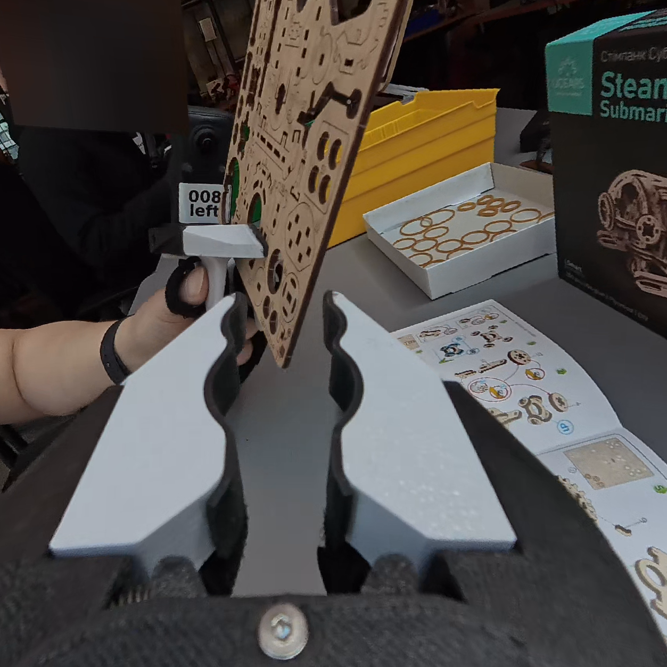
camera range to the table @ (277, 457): 30.0 cm
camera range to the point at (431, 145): 53.3 cm
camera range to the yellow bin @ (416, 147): 52.8 cm
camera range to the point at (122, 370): 36.2 cm
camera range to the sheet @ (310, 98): 15.0 cm
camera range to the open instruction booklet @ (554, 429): 25.2 cm
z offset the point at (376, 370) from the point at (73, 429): 2.1 cm
